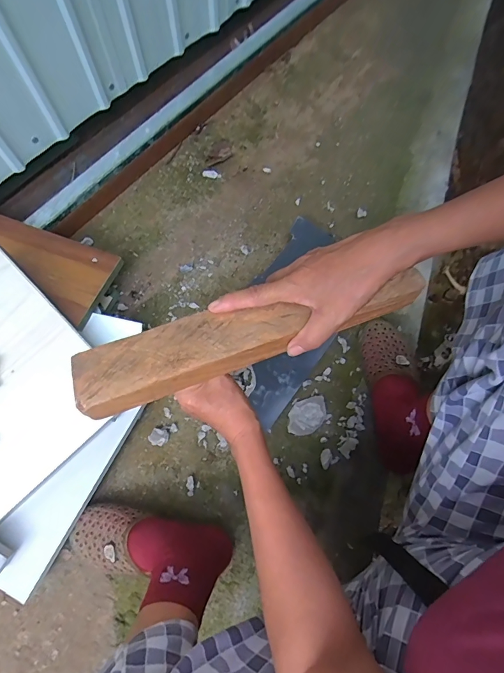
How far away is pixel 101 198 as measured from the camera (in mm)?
682

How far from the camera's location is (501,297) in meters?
0.39

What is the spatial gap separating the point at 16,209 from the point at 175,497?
57.7cm

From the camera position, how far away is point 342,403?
0.61m

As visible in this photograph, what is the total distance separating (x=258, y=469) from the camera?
1.237 ft

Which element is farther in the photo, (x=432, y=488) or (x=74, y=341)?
(x=74, y=341)

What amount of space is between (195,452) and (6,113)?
56.7cm

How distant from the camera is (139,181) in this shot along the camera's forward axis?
2.374 ft

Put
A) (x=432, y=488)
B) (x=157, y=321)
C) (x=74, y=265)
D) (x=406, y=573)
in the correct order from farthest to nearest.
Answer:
(x=157, y=321) → (x=74, y=265) → (x=432, y=488) → (x=406, y=573)

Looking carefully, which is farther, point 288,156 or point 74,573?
point 288,156

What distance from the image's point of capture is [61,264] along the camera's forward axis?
577 mm

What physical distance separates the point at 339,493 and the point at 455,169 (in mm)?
977

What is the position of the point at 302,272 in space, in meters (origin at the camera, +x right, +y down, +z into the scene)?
(0.042, -0.052, 0.315)

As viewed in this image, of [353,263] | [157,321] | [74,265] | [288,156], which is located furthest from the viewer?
[288,156]

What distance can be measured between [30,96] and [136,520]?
0.62 metres

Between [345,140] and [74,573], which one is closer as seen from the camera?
[74,573]

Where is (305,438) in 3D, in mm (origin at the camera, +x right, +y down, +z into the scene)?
(83, 160, 594)

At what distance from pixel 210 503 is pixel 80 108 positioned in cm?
66.6

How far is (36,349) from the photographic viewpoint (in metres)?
0.51

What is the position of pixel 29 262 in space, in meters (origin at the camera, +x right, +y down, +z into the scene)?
(-0.331, -0.111, 0.567)

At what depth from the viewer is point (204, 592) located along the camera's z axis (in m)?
0.42

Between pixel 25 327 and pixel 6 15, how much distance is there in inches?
15.38

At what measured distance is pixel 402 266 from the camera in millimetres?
288
